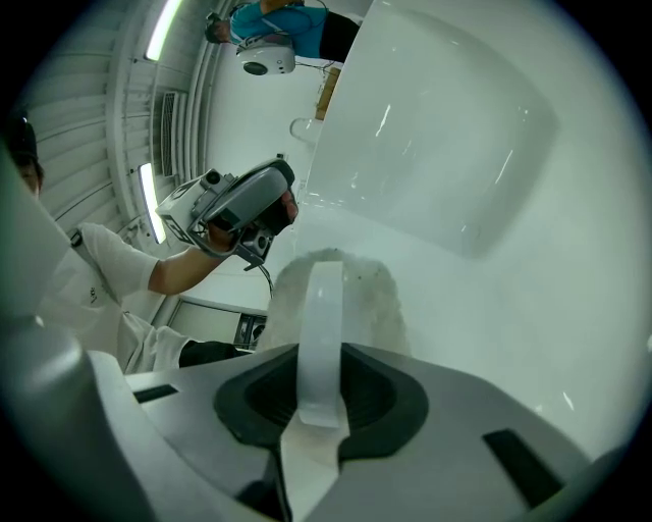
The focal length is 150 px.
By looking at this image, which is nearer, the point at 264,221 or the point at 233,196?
the point at 233,196

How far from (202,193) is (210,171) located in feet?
0.10

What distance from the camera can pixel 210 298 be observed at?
2.32 m

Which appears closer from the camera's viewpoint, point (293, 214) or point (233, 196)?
point (233, 196)

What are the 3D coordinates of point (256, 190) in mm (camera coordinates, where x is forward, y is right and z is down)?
(110, -56, -62)

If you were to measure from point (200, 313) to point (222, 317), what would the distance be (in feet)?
1.42

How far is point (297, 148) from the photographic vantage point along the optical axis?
6.933 ft

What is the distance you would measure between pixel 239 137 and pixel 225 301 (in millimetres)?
2768

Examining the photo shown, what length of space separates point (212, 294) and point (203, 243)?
2.96 metres

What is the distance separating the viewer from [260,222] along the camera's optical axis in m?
0.19

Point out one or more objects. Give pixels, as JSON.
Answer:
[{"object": "cloth", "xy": [377, 297]}]

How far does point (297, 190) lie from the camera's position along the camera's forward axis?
2.45 m

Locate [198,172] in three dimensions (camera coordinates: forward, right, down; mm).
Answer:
(2031, -2285, -1689)

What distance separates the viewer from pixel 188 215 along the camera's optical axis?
0.14 meters

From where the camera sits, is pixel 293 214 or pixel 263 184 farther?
pixel 293 214

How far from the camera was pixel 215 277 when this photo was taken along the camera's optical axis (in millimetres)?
2571

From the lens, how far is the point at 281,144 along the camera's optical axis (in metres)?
2.04

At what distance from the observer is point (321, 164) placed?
0.36 m
